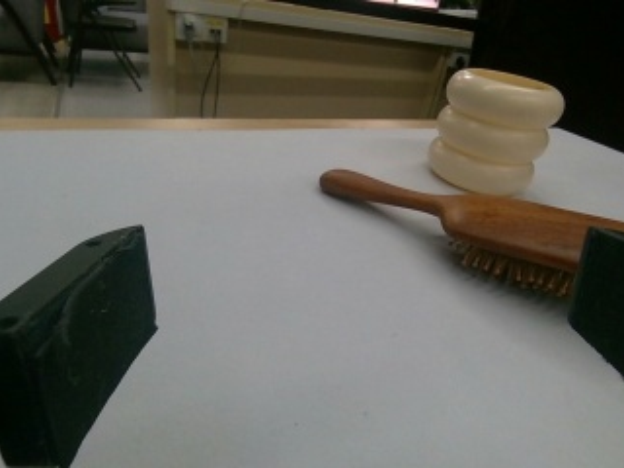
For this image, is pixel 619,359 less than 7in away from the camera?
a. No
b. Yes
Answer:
b
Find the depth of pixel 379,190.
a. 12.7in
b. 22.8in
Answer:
a
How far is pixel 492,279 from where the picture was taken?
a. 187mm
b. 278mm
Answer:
b
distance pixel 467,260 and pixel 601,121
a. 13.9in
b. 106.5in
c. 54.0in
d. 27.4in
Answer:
d
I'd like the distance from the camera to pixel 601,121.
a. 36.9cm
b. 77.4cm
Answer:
b
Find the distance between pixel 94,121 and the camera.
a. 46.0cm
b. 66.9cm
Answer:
a
